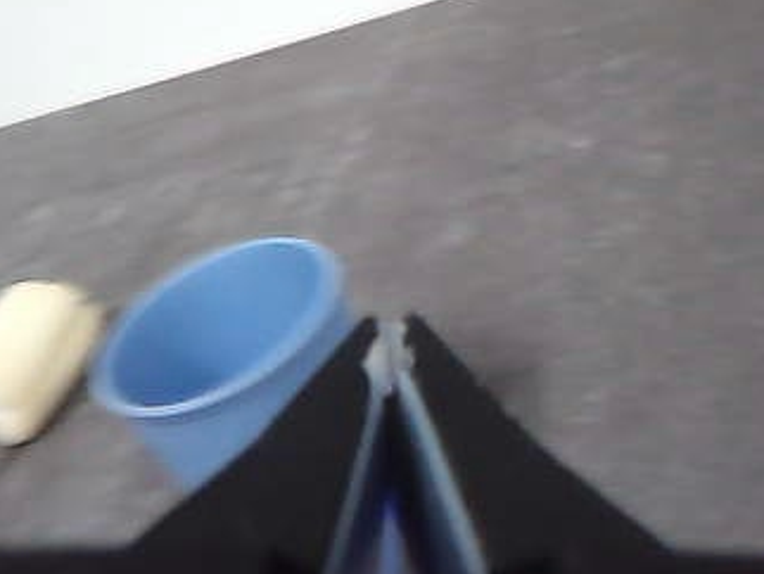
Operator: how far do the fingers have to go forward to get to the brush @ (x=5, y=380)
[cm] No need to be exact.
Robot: Around 33 centimeters.
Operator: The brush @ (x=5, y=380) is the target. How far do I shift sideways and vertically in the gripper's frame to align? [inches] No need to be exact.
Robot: Left by 7 inches, then down by 9 inches.
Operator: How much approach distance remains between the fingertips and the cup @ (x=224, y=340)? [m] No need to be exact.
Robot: Around 0.21 meters.
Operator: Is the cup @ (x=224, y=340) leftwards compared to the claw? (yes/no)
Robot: Yes.
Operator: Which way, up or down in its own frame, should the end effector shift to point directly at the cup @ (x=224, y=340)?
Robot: Down.
